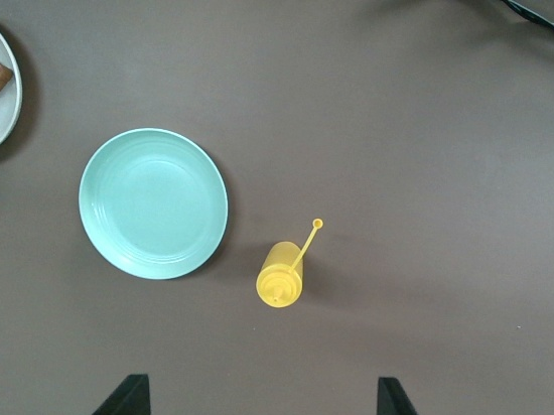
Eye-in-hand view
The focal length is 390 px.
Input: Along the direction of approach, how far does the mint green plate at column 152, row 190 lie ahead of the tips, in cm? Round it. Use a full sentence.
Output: Projected onto the approach axis, the distance from the fingertips to the mint green plate at column 152, row 190 comes to 38 centimeters.
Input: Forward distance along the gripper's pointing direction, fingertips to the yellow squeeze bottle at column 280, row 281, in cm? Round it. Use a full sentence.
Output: Measured along the approach axis, the fingertips are short of the yellow squeeze bottle at column 280, row 281 by 24 centimeters.
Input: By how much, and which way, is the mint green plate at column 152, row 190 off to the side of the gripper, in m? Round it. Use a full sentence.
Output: To be in line with the mint green plate at column 152, row 190, the fingertips should slide 0.18 meters to the left.
